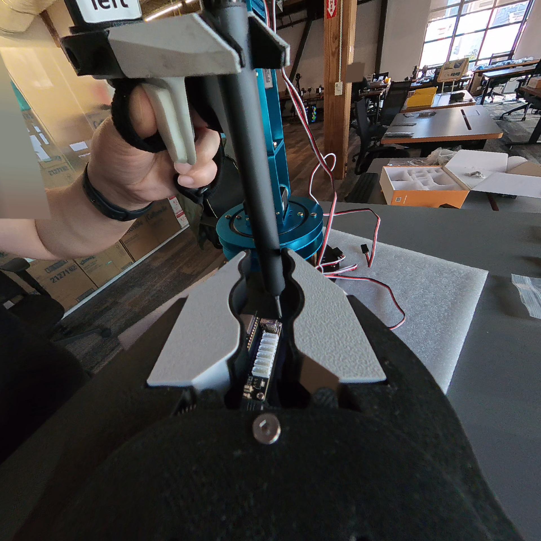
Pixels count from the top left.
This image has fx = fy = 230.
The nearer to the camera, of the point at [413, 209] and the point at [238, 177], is the point at [413, 209].
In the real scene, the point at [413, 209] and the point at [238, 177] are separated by 5.0 ft, point to point.
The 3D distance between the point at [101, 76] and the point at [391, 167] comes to 4.7 ft.
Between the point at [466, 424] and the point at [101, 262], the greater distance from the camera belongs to the point at [101, 262].
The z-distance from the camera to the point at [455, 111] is 7.4 ft.
